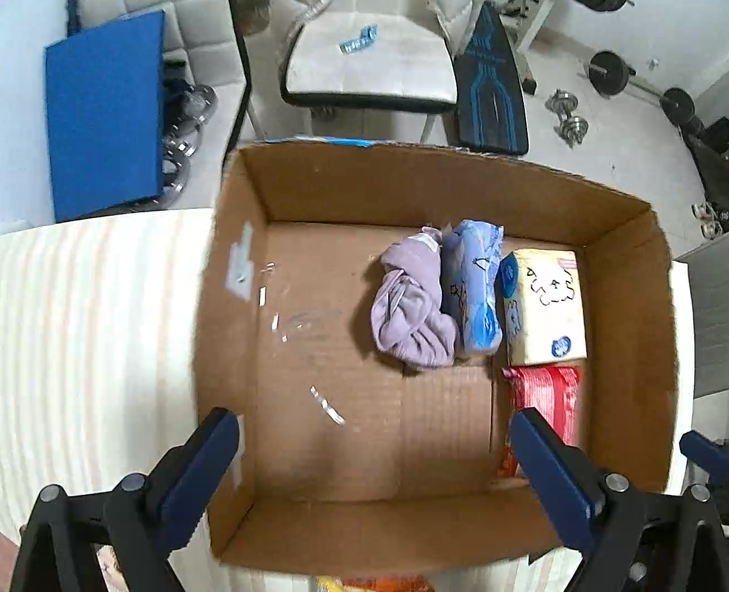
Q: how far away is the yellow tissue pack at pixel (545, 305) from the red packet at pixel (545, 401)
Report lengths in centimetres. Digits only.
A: 7.8
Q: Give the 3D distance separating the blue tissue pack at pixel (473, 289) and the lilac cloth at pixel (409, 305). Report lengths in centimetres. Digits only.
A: 4.8
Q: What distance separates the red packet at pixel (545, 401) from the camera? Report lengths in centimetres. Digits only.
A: 24.1
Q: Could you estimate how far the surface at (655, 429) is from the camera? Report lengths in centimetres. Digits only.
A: 18.9
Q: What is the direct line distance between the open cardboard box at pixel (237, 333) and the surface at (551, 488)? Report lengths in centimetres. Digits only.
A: 21.2
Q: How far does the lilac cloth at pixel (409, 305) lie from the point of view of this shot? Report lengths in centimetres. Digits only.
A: 24.8
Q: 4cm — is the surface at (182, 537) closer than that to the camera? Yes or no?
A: No.
